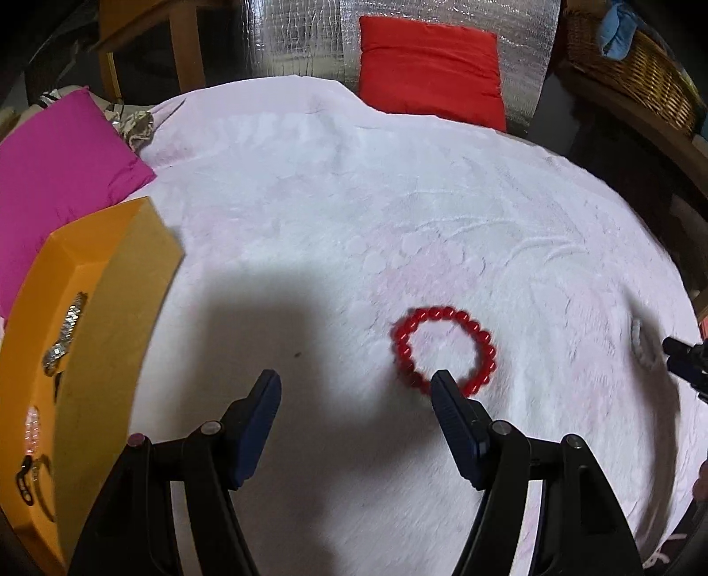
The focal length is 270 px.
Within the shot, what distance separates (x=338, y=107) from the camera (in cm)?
36.2

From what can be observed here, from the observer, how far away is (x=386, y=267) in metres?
0.19

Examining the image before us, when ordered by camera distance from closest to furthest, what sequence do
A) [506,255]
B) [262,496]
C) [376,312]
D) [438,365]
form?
[262,496] → [438,365] → [376,312] → [506,255]

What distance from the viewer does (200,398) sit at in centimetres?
13.4

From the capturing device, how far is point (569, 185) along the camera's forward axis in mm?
303

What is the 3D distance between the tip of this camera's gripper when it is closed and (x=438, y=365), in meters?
0.05

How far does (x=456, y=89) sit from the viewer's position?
0.49m

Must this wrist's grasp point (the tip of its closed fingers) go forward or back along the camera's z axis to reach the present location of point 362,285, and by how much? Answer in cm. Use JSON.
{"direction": "forward", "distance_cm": 4.9}

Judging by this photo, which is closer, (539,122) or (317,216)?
(317,216)

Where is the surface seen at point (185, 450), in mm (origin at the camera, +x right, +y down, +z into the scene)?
(-50, 44, 61)

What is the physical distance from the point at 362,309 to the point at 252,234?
0.378 ft

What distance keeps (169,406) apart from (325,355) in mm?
104

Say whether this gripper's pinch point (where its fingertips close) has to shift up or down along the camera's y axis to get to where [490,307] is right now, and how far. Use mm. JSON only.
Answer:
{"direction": "up", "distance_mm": 32}

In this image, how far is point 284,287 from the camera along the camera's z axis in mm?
179

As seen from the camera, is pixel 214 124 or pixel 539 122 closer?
pixel 214 124

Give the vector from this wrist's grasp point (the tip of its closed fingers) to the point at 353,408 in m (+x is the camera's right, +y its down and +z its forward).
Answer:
(0.000, 0.020, 0.005)

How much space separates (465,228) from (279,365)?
0.18 meters

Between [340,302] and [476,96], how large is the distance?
27.49 inches

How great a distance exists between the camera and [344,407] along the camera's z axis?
0.14m

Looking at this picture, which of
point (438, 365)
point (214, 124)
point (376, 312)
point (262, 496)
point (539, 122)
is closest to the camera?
point (262, 496)

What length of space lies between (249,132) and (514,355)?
0.47 metres

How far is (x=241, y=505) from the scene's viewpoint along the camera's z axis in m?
0.10

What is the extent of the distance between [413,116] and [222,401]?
538 mm

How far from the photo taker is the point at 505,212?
231 millimetres

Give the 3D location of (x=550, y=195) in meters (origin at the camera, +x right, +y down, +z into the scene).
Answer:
(0.261, -0.143, 0.268)

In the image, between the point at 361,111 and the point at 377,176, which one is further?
the point at 361,111

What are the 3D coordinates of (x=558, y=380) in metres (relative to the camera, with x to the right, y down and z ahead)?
(0.135, 0.050, 0.136)
